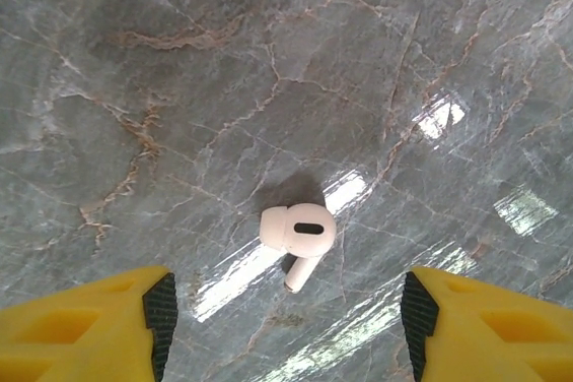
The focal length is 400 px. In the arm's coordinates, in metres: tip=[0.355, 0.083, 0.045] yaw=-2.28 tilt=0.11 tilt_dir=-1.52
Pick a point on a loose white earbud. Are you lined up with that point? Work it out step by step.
Loose white earbud: at (298, 235)
Going straight down, the gripper lands at: (283, 234)
Offset right in the picture ≈ 0.004 m
Offset up in the picture ≈ 0.001 m
Picture right, in the arm's axes = (cos(yaw), sin(yaw)) = (cos(-2.28), sin(-2.28)) = (-0.651, -0.759)
Picture up, in the arm's axes = (-sin(yaw), cos(yaw)) = (0.759, -0.651)
Move = offset right × picture right + offset up × picture up = 0.004 × (-0.651, -0.759) + 0.001 × (0.759, -0.651) = (-0.002, -0.004) m
New position = tip + move = (0.355, 0.083) + (-0.002, -0.004) = (0.353, 0.079) m
Distance to move = √((-0.002)² + (-0.004)²) = 0.004 m
Lined up (within 0.02 m)? 0.004 < 0.02, so yes
